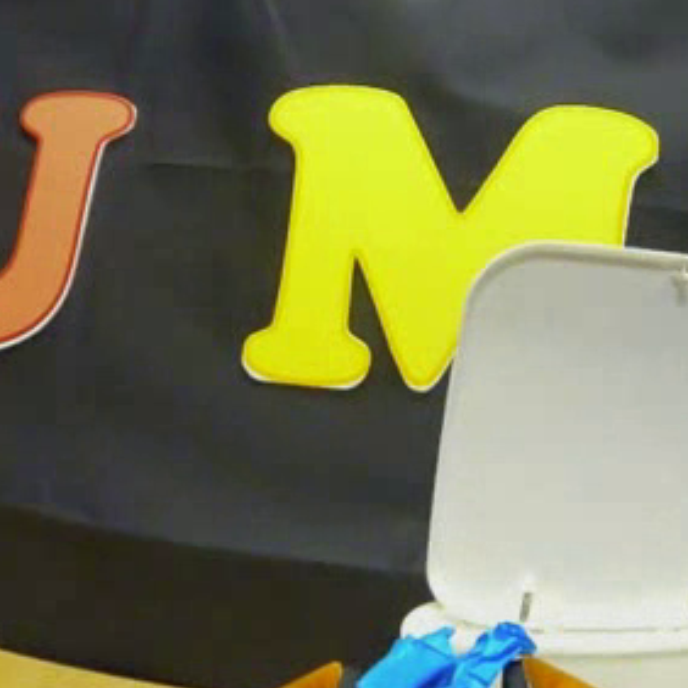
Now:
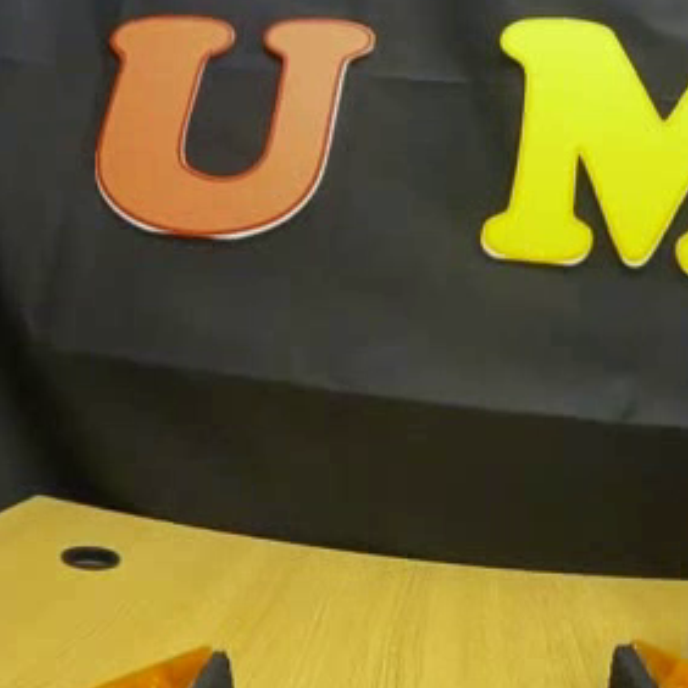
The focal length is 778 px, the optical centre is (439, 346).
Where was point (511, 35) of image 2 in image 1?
[283, 108]
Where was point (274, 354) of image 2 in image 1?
[24, 481]
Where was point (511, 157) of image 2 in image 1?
[277, 260]
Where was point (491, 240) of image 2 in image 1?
[254, 359]
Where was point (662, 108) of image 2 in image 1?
[458, 197]
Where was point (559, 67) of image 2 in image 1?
[336, 147]
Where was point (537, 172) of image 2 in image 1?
[306, 278]
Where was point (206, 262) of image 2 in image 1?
out of view
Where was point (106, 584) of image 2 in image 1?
out of view
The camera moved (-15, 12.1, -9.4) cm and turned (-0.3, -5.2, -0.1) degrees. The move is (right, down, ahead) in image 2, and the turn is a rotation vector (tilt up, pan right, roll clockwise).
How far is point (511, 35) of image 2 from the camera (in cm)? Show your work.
Same point in image 1: (283, 108)
Lens distortion: too large to triangulate
Estimated depth ≈ 74.0 cm
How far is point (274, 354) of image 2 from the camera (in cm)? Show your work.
Same point in image 1: (24, 481)
Lens distortion: too large to triangulate
Estimated depth ≈ 72.6 cm
